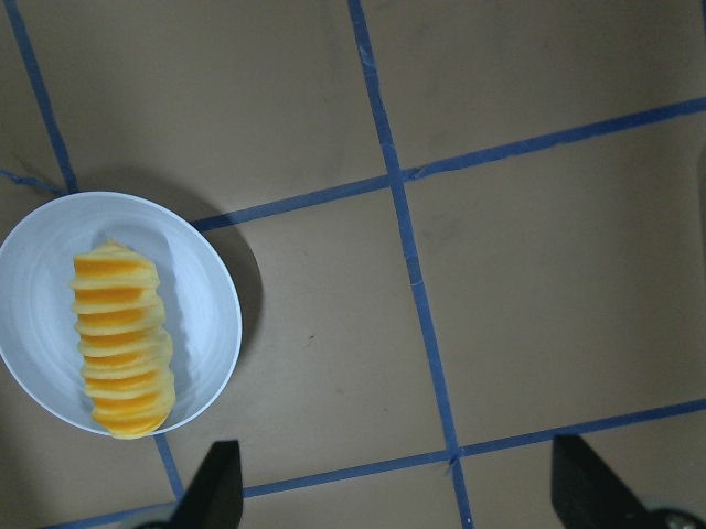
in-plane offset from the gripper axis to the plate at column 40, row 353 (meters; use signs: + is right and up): [-0.273, -0.045]
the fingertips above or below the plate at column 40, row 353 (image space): below
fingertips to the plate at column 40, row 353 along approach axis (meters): 0.258
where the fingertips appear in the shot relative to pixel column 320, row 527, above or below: above
